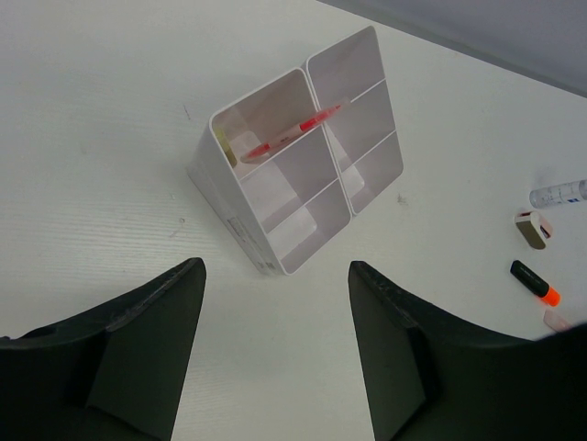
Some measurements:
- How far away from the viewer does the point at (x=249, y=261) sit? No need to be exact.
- 39 cm
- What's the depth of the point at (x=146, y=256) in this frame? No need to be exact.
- 35 cm
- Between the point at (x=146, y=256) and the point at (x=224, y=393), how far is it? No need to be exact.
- 16 cm
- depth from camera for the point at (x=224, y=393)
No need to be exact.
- 36 cm
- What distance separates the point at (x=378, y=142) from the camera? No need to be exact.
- 38 cm
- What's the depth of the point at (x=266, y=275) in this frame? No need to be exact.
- 39 cm
